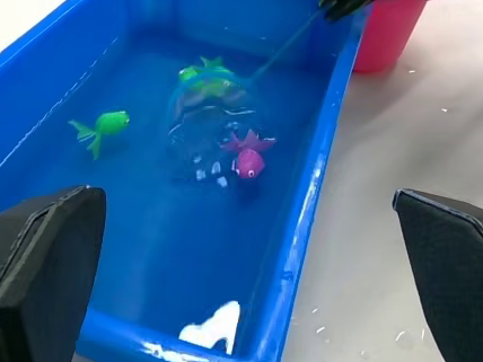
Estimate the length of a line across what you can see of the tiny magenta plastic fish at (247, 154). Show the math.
Physical size ≈ 2.9 cm
Opposite edges: (224, 144), (263, 161)
Size in the image = √((263 − 224)² + (161 − 144)²) = 43 px
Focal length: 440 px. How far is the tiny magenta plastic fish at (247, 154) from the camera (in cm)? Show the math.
Depth = focal length × physical size ÷ size in the image = 440 × 2.9 ÷ 43 = 29.7 cm
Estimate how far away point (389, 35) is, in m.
0.357
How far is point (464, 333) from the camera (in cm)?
7.4
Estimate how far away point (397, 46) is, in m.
0.373
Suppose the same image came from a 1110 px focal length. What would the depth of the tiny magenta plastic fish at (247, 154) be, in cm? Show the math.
Depth = focal length × physical size ÷ size in the image = 1110 × 2.9 ÷ 43 = 74.9 cm
